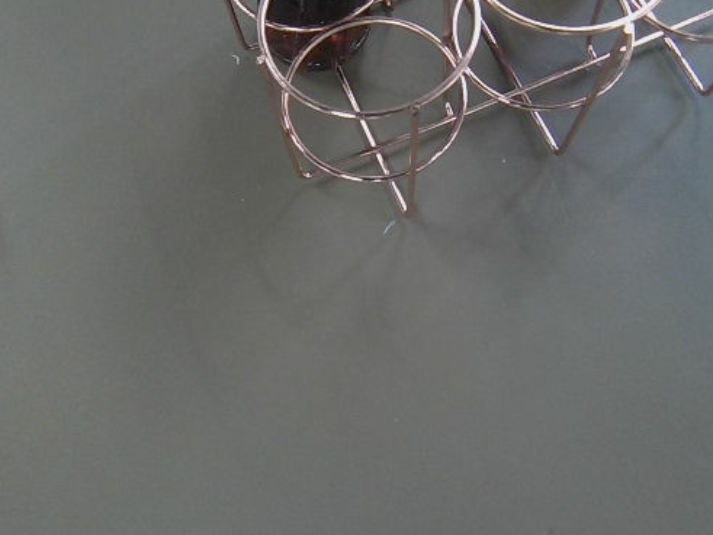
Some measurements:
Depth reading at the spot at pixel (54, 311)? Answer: About 0.364 m.
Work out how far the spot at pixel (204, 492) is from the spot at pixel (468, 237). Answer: About 0.188 m.
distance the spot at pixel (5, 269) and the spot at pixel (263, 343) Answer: About 0.151 m.
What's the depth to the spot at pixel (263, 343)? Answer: About 0.352 m.
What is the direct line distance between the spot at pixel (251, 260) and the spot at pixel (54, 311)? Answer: About 0.109 m.
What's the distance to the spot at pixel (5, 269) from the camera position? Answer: About 0.373 m.
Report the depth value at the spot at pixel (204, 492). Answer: About 0.333 m.
